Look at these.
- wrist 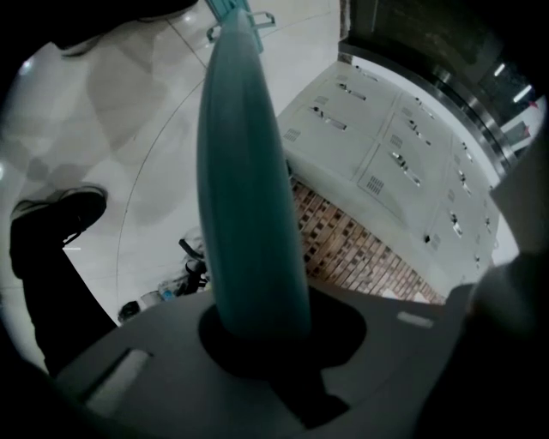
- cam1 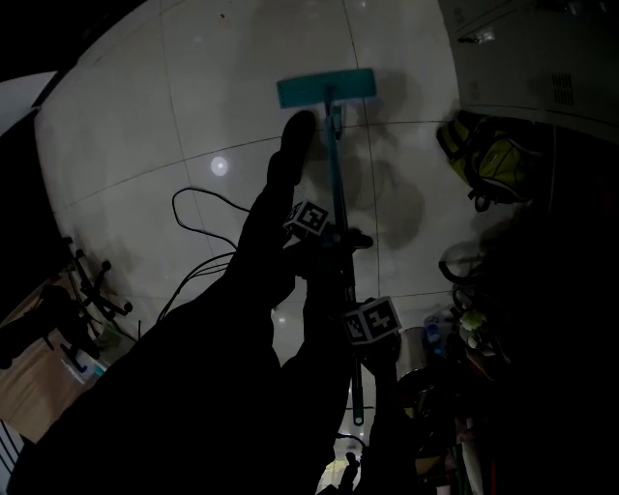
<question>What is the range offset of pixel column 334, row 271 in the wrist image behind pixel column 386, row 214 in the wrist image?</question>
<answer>18.3 in</answer>
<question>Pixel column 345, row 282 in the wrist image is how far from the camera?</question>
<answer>35.1 in</answer>
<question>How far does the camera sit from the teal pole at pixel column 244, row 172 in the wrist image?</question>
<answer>2.5 in</answer>
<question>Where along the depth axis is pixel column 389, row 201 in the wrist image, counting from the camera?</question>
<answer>17.7 in</answer>
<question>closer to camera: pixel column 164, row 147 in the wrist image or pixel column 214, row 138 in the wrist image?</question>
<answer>pixel column 214, row 138 in the wrist image</answer>
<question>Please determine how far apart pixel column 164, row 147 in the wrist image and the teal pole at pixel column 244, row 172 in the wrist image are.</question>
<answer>15.1 in</answer>
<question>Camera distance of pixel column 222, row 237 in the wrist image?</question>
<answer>2.5 in</answer>
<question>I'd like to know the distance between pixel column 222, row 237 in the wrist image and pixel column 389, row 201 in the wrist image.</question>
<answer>25.5 in</answer>
